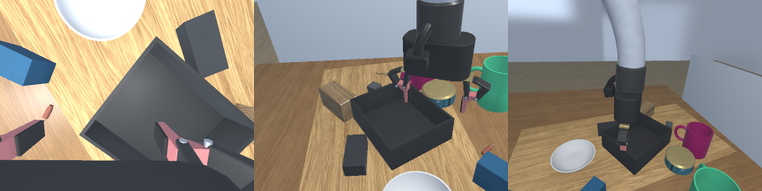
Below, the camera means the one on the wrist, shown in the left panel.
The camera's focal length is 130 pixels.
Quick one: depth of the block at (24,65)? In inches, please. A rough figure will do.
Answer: 6 inches
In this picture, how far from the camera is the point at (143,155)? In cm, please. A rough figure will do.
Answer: 23 centimeters
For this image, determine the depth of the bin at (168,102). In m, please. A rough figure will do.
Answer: 0.21 meters
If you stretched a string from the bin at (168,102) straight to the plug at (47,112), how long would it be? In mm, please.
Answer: 199 millimeters
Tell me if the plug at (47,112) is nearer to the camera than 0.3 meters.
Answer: yep
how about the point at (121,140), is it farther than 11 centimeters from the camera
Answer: yep
